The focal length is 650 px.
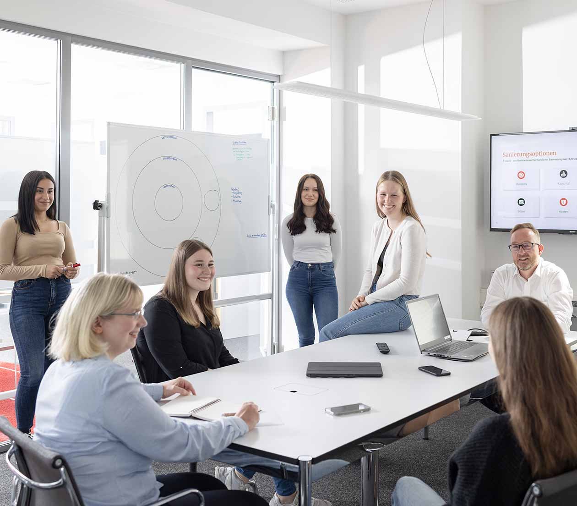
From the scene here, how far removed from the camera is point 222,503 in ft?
6.15

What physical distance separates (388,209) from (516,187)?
1.99m

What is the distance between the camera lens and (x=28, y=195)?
3.64 m

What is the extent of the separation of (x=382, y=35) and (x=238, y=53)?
4.05 feet

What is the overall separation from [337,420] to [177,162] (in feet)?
9.69

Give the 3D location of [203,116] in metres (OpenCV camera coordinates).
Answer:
(-0.69, -1.10, 5.27)

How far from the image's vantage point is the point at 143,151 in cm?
436

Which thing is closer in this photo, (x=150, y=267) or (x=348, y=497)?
(x=348, y=497)

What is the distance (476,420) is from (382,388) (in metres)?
2.18

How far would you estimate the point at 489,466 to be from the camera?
1484mm

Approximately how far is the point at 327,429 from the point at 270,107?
13.8 feet

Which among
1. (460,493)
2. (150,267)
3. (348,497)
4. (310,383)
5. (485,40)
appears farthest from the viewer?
(485,40)

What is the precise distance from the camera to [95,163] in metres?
4.36

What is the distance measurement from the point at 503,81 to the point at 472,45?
0.39m

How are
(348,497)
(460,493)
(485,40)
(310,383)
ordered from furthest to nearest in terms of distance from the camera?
(485,40)
(348,497)
(310,383)
(460,493)

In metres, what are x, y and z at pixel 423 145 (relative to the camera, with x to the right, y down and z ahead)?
(1.11, -0.88, 5.36)

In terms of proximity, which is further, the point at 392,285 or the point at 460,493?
the point at 392,285

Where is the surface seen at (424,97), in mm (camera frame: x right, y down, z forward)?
(1103, -1255, 5301)

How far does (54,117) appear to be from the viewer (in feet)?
13.7

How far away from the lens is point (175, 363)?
268 cm

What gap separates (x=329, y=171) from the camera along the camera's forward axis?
5.68 meters

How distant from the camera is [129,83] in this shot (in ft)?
15.3

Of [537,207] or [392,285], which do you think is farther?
[537,207]
